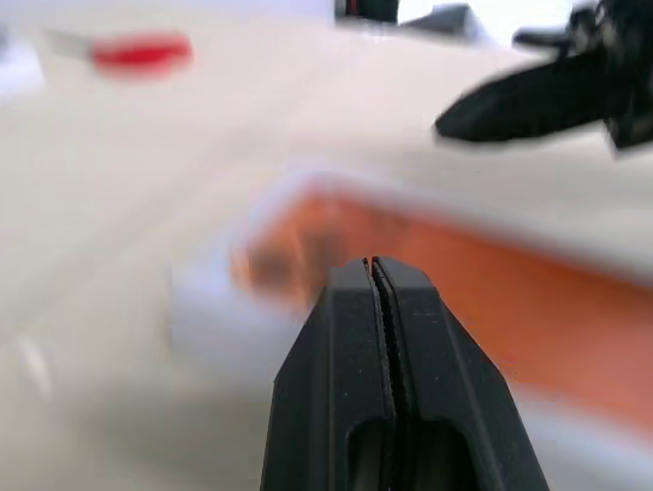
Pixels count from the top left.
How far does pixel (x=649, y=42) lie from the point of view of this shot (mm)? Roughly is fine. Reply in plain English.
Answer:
163 mm, roughly.
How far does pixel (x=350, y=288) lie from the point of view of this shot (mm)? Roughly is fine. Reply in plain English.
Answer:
78 mm, roughly.
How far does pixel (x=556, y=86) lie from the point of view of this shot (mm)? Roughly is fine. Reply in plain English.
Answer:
189 mm, roughly.
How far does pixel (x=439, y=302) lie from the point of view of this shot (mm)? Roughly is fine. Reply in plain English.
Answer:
74 mm, roughly.
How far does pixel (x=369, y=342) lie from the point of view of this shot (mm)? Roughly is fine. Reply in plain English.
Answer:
67 mm, roughly.
